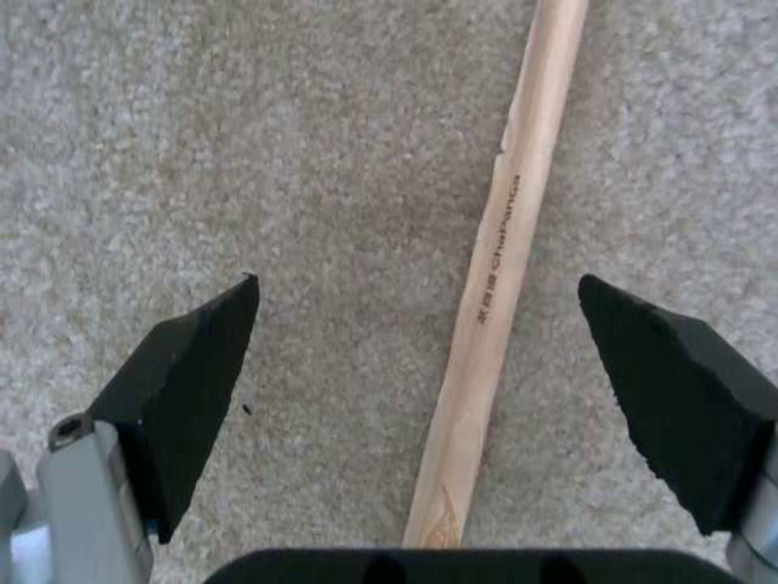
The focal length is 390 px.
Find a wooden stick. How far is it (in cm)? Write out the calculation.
Location: (486, 275)
Opposite edges: (469, 267), (523, 279)
Size in pixels = sqrt((523 - 469)**2 + (279 - 267)**2) = 55 px
True size ~ 1.8 cm
Depth = focal length * true size / size in pixels = 390 * 1.8 / 55 = 12.8 cm
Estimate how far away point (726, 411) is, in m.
0.074
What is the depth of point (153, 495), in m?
0.072
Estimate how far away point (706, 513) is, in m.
0.078
